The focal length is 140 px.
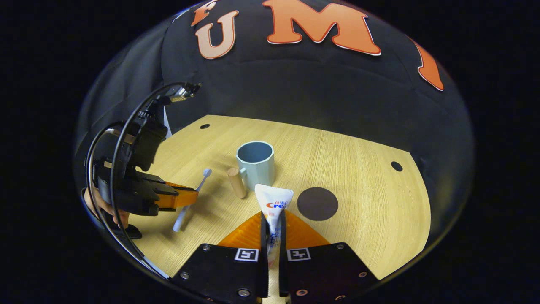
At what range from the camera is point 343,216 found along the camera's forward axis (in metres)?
0.178

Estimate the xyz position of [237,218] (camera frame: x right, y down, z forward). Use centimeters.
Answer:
(-5.3, 11.1, 18.4)

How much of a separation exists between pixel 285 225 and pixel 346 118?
414 millimetres

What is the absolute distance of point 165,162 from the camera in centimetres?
29.0

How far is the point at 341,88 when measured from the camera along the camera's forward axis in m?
0.332

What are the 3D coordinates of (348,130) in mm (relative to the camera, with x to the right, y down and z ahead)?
(256, -95, 394)

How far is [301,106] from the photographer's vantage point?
0.419 meters

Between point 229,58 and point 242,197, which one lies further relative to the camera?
point 229,58

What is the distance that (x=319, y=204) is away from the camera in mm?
202

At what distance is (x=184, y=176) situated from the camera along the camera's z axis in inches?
10.05

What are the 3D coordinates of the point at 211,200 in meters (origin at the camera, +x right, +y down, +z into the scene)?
(-0.107, 0.091, 0.213)

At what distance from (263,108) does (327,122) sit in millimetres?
234

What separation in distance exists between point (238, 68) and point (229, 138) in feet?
1.110

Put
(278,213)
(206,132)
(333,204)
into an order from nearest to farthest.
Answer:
(278,213), (333,204), (206,132)

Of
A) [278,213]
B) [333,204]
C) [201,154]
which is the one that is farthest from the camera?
[201,154]

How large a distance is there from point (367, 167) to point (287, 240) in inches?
11.58

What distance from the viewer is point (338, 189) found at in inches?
8.82

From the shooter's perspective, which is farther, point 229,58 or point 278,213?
point 229,58

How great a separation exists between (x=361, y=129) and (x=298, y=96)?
248 mm

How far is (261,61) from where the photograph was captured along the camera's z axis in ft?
1.206

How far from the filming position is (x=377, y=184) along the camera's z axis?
225mm

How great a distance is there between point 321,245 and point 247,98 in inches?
21.24
